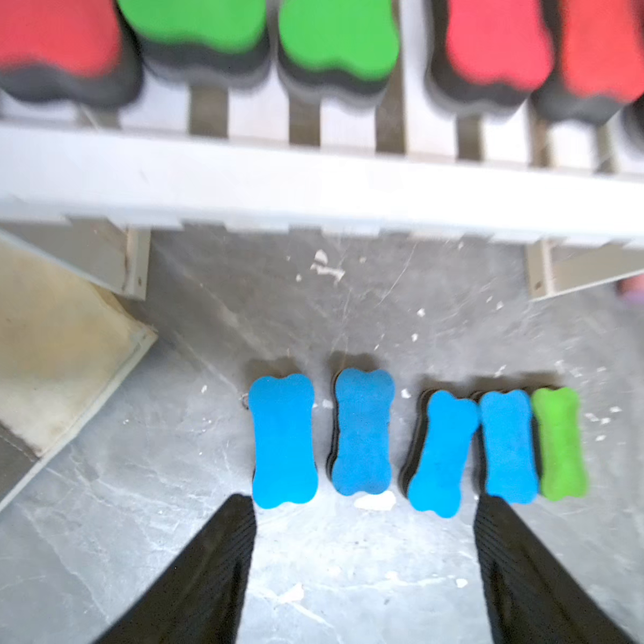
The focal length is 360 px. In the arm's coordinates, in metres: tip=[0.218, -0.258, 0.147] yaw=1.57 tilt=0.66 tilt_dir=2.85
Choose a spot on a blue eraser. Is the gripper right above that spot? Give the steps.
Blue eraser: at (279, 396)
Spot straight below the gripper: (314, 435)
Error right in the image: about -0.021 m
Error up in the image: about 0.022 m
Image right, in the arm's axes = (cos(yaw), sin(yaw)) = (cos(1.57), sin(1.57)) = (0.001, 1.000)
Image up, in the arm's axes = (-sin(yaw), cos(yaw)) = (-1.000, 0.001)
Move = error right * image right + error up * image up = -0.021 * (0.001, 1.000) + 0.022 * (-1.000, 0.001) = (-0.022, -0.021) m
Goal = tip + move = (0.218, -0.258) + (-0.022, -0.021) = (0.196, -0.279) m
Length of the move = sqrt((-0.022)^2 + (-0.021)^2) = 0.030 m
Lined up (within 0.02 m)? 0.030 >= 0.02, so no
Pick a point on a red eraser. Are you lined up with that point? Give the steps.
Red eraser: at (14, 34)
Spot straight below the gripper: (314, 435)
Error right in the image: about -0.087 m
Error up in the image: about 0.113 m
Image right, in the arm's axes = (cos(yaw), sin(yaw)) = (cos(1.57), sin(1.57)) = (0.001, 1.000)
Image up, in the arm's axes = (-sin(yaw), cos(yaw)) = (-1.000, 0.001)
Move = error right * image right + error up * image up = -0.087 * (0.001, 1.000) + 0.113 * (-1.000, 0.001) = (-0.113, -0.087) m
Goal = tip + move = (0.218, -0.258) + (-0.113, -0.087) = (0.105, -0.345) m
Length of the move = sqrt((-0.113)^2 + (-0.087)^2) = 0.143 m
Lined up (within 0.02 m)? 0.143 >= 0.02, so no
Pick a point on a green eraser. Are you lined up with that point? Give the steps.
Green eraser: at (555, 403)
Spot straight below the gripper: (314, 435)
Error right in the image: about 0.169 m
Error up in the image: about 0.014 m
Image right, in the arm's axes = (cos(yaw), sin(yaw)) = (cos(1.57), sin(1.57)) = (0.001, 1.000)
Image up, in the arm's axes = (-sin(yaw), cos(yaw)) = (-1.000, 0.001)
Move = error right * image right + error up * image up = 0.169 * (0.001, 1.000) + 0.014 * (-1.000, 0.001) = (-0.014, 0.169) m
Goal = tip + move = (0.218, -0.258) + (-0.014, 0.169) = (0.204, -0.089) m
Length of the move = sqrt((-0.014)^2 + 0.169^2) = 0.170 m
Lined up (within 0.02 m)? 0.170 >= 0.02, so no
